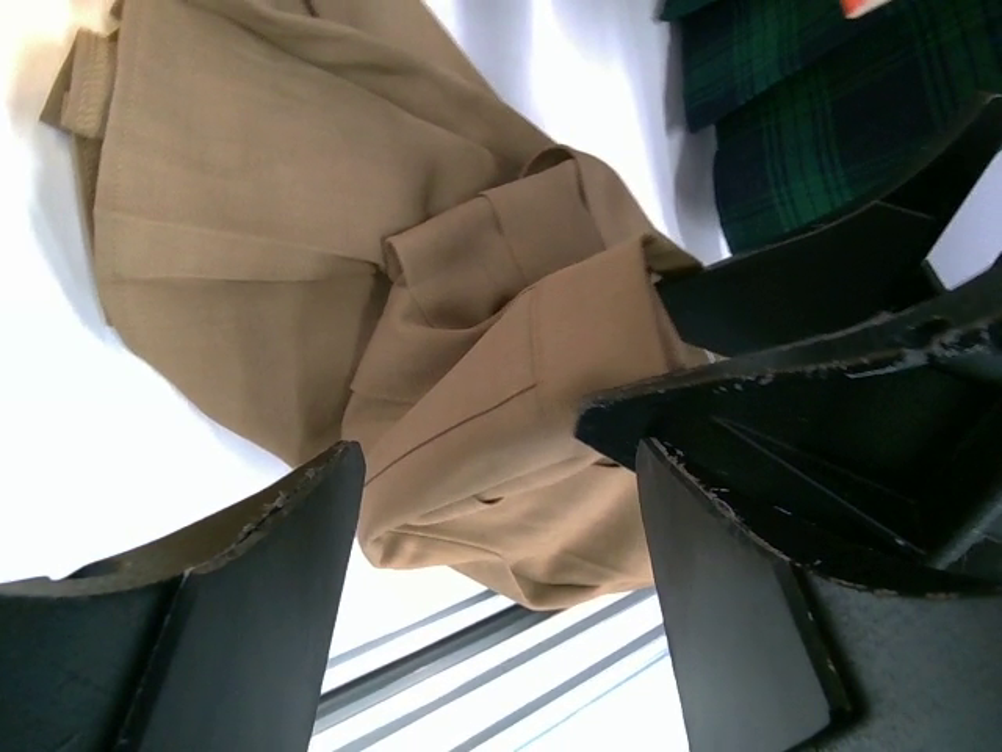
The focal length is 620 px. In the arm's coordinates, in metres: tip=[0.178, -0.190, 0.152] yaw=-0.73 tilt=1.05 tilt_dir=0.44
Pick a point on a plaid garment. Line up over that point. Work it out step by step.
Plaid garment: pixel (850, 126)
Where the gripper would land: (321, 430)
Offset right in the picture ≈ 0.294 m
Offset up in the picture ≈ 0.173 m
Picture right, in the arm's axes = (cos(yaw), sin(yaw)) = (cos(-0.73), sin(-0.73)) = (0.745, -0.667)
Picture up, in the arm's axes = (-sin(yaw), cos(yaw)) = (0.667, 0.745)
Move = offset right × picture right + offset up × picture up = 0.294 × (0.745, -0.667) + 0.173 × (0.667, 0.745) = (0.334, -0.067) m
Target = tip + move = (0.178, -0.190) + (0.334, -0.067) = (0.512, -0.257) m
Distance to move = √(0.334² + (-0.067)²) = 0.341 m
Lined up to begin with (within 0.02 m)? 0.341 ≥ 0.02, so no
